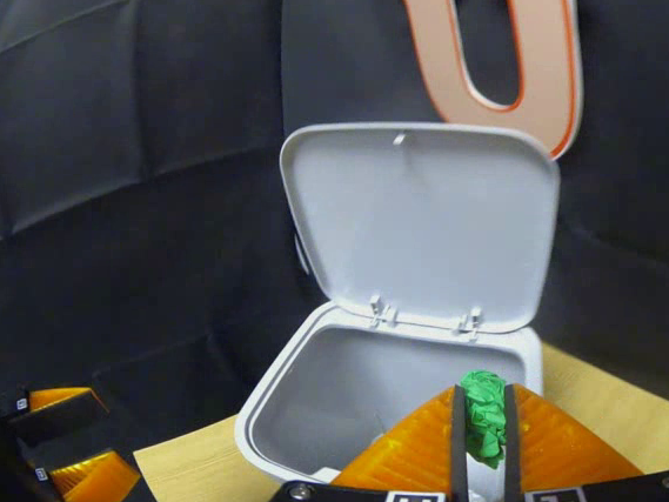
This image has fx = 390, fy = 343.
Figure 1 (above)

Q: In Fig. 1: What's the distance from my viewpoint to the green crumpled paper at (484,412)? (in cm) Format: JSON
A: {"answer_cm": 11.9}
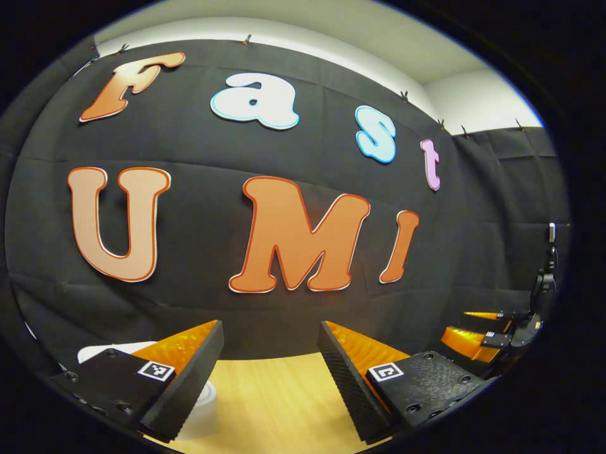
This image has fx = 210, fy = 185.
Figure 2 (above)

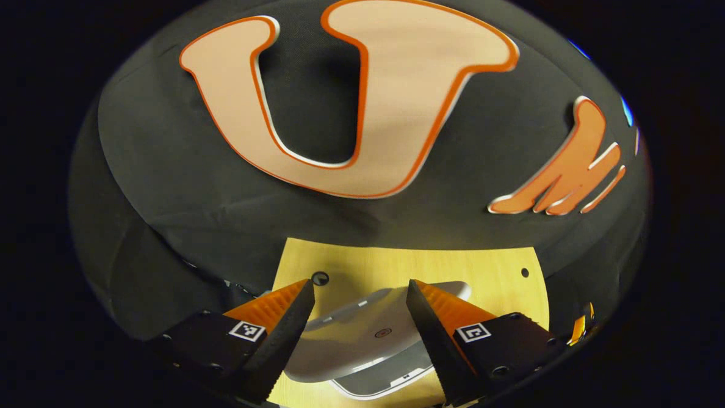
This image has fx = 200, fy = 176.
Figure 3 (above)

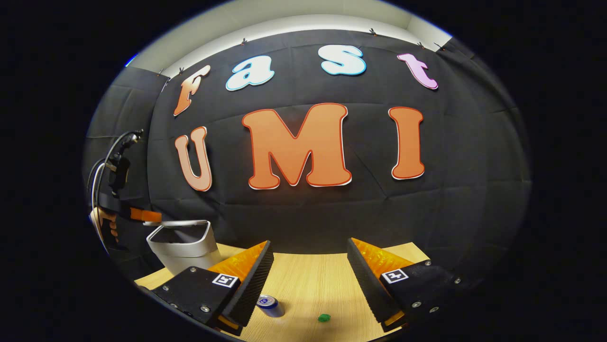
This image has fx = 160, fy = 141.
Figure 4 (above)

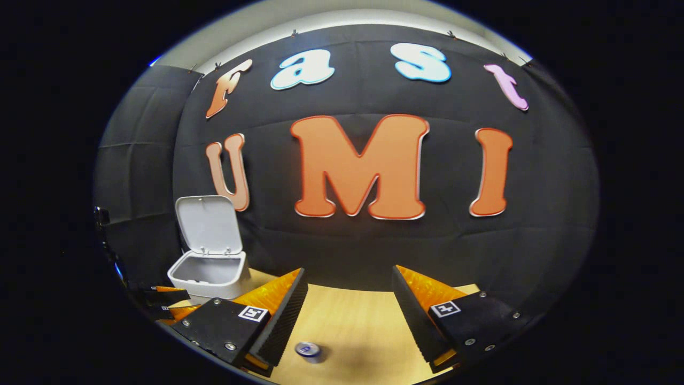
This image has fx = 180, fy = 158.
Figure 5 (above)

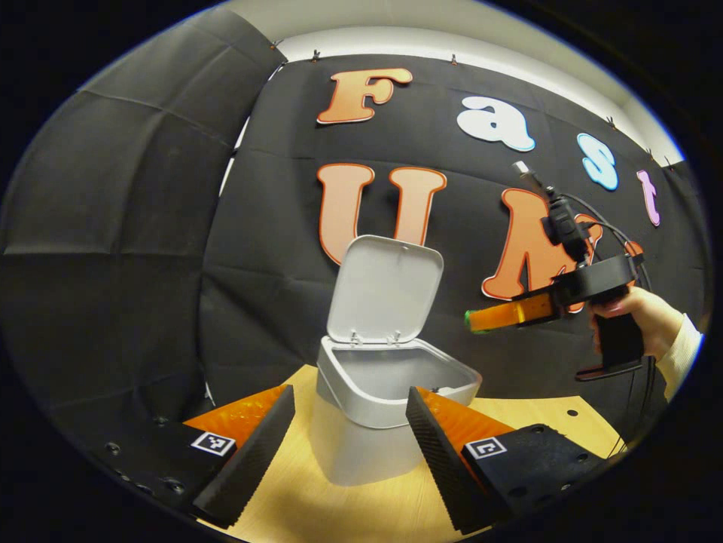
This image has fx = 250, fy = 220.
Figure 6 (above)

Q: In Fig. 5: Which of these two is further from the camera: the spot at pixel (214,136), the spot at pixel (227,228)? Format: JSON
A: {"answer": "spot at pixel (214,136)"}
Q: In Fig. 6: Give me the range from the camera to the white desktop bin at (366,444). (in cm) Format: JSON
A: {"answer_cm": 23.4}
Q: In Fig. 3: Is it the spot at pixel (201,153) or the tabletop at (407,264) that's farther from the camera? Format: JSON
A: {"answer": "tabletop at (407,264)"}
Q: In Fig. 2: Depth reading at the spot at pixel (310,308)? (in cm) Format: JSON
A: {"answer_cm": 54.3}
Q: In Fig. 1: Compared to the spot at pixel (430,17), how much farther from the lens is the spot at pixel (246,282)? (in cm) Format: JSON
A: {"answer_cm": 67.6}
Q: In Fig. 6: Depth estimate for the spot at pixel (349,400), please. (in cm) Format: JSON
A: {"answer_cm": 24.2}
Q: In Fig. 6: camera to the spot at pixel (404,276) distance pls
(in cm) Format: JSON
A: {"answer_cm": 42.1}
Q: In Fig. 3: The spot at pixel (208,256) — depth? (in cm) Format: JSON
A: {"answer_cm": 47.8}
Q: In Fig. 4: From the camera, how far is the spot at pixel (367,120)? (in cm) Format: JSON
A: {"answer_cm": 48.8}
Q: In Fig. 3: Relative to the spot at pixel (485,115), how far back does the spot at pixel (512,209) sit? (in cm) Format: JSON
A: {"answer_cm": 14.1}
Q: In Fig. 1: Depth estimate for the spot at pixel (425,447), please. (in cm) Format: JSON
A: {"answer_cm": 9.7}
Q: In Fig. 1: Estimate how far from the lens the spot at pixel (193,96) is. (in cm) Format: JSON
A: {"answer_cm": 83.6}
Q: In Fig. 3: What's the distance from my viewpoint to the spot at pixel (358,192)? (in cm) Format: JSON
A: {"answer_cm": 28.6}
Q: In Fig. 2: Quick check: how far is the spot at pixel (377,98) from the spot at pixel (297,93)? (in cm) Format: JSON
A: {"answer_cm": 28.9}
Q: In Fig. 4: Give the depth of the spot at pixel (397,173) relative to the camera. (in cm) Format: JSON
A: {"answer_cm": 50.8}
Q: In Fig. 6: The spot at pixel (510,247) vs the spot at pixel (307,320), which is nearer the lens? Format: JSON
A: {"answer": "spot at pixel (510,247)"}
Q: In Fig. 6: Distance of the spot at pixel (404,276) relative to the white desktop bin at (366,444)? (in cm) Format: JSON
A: {"answer_cm": 31.2}
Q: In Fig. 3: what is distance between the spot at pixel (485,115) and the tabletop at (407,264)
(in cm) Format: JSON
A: {"answer_cm": 55.3}
